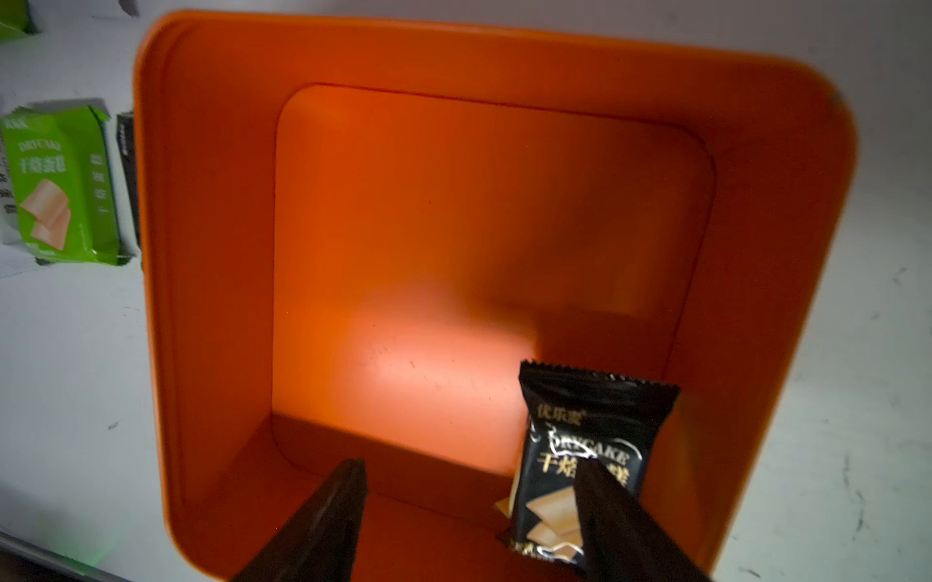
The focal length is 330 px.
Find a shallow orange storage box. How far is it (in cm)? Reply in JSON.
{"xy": [432, 202], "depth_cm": 14.1}
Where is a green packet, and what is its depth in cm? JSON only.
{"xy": [85, 211], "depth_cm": 15.8}
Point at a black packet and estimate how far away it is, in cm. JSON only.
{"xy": [597, 415], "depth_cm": 11.5}
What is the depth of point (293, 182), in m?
0.15
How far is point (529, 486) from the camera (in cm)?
12.5
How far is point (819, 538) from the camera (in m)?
0.14
